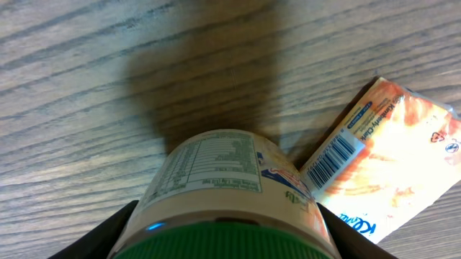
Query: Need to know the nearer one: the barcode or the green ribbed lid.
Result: The green ribbed lid
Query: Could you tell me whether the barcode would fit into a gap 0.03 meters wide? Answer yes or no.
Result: Yes
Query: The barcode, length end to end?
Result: Roughly 0.029 meters
